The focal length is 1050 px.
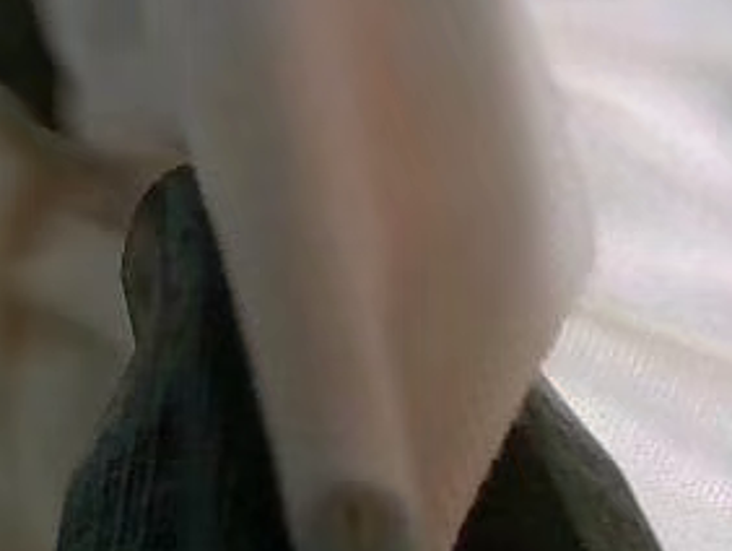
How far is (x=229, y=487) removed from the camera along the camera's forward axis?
0.198ft

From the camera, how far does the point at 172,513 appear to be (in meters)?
0.060

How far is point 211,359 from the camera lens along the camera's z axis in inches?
2.52

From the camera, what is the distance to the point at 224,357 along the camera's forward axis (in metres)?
0.064

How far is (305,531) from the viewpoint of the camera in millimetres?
62

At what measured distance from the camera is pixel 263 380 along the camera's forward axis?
0.204ft
